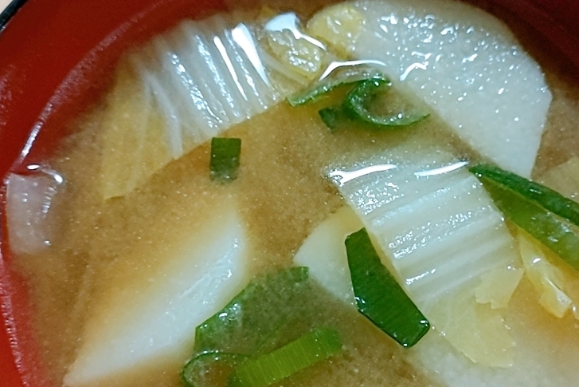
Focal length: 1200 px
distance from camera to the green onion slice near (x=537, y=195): 18 centimeters
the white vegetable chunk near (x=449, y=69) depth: 19 centimeters
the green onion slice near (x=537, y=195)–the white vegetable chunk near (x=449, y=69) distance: 3 centimeters
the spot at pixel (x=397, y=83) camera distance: 19 centimeters
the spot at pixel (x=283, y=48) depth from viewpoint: 19 centimeters
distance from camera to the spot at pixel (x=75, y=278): 18 centimeters
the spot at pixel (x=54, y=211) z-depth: 18 centimeters
